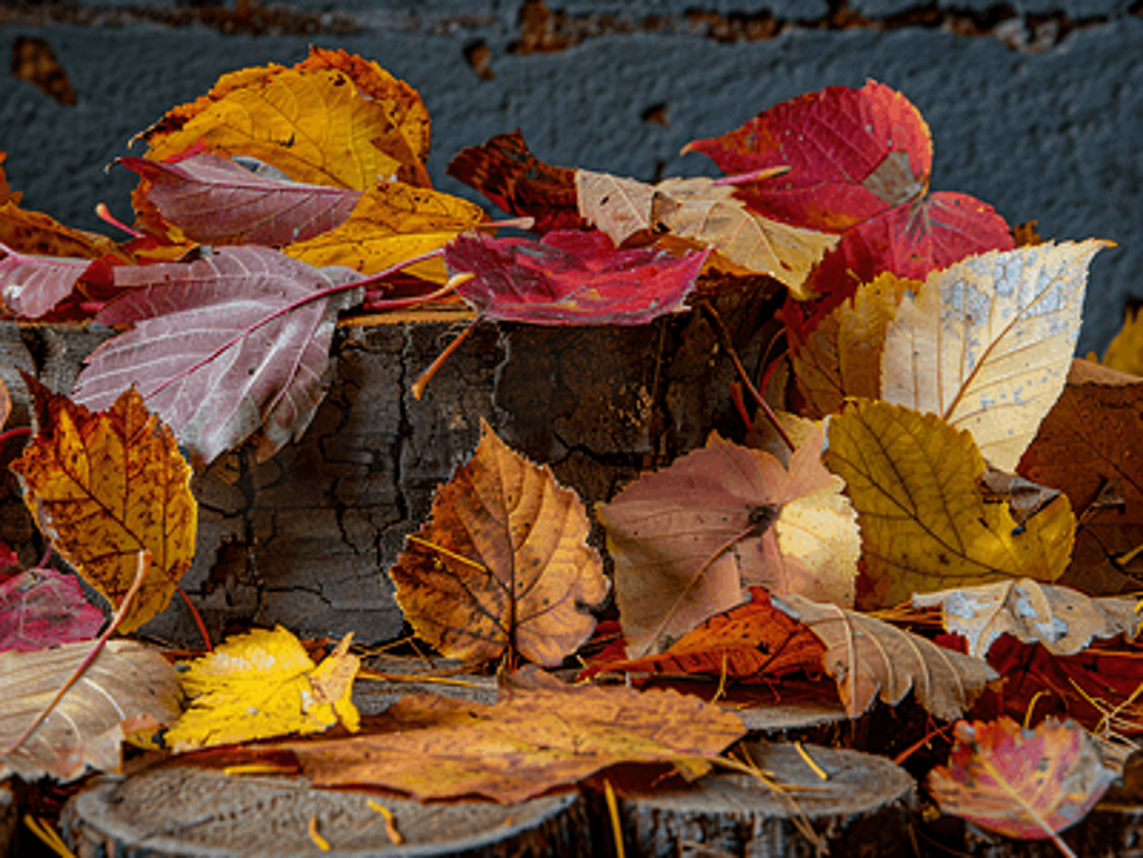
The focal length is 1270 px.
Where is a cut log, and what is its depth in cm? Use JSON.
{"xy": [358, 433], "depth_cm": 41.6}
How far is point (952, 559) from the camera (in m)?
0.39
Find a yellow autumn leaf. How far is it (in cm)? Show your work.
Position in the image: (932, 507)
Edge pixels: (830, 439), (1055, 579)
Span in the image = sqrt((1055 - 830)^2 + (579 - 439)^2) = 265 px
True span ≈ 8.1 cm
Distance = focal length * true span / span in the image = 1270 * 8.1 / 265 = 38.8 cm
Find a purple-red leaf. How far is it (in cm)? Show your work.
Position in the image: (221, 347)
Edge pixels: (78, 378), (358, 298)
Span in the image = sqrt((358 - 78)^2 + (378 - 298)^2) = 291 px
True span ≈ 9.0 cm
Distance = focal length * true span / span in the image = 1270 * 9.0 / 291 = 39.3 cm
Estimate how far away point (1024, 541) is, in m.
0.39
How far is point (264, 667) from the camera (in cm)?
37.2
